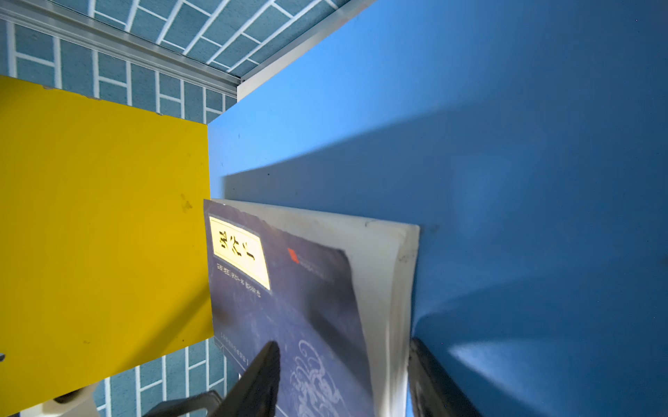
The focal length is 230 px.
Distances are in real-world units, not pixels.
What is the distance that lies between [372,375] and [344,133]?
9.8 centimetres

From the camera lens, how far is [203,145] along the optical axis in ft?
0.77

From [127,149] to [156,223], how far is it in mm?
59

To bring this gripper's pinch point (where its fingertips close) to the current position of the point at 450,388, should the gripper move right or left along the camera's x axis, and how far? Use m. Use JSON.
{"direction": "right", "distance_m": 0.032}

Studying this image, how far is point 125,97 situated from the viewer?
413mm

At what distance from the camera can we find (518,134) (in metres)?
0.07

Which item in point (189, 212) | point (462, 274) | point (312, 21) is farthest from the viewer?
point (312, 21)

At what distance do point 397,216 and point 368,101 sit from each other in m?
0.05

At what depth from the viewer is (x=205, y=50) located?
434 millimetres

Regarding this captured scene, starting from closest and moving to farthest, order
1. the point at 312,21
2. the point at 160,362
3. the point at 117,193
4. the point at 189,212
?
the point at 117,193 → the point at 189,212 → the point at 312,21 → the point at 160,362

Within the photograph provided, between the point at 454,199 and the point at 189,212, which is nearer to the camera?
the point at 454,199

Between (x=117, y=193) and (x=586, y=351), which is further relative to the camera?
(x=117, y=193)

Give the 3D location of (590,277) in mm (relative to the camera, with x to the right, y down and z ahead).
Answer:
(66, 14, 62)

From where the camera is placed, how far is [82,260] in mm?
173

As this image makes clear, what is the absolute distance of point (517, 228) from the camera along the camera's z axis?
0.07 m

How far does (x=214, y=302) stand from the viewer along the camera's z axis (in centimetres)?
21.1

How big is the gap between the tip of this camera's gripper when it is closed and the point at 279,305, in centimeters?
4.6

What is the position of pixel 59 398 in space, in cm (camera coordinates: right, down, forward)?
(-19.8, 11.9, 16.7)

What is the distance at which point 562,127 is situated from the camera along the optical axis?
0.06 meters

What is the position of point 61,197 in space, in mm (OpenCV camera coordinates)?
(-195, -14, 166)

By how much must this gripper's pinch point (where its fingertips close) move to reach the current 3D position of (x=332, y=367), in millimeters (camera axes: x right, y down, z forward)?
(-2, 10, 7)

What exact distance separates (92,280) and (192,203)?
0.286 feet

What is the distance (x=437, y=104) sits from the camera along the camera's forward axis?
86 mm

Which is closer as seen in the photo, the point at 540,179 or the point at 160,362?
the point at 540,179

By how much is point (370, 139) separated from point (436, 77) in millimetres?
33

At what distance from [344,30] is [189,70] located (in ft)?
1.64

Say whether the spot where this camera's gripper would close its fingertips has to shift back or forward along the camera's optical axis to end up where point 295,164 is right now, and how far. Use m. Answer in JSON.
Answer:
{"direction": "forward", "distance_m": 0.049}
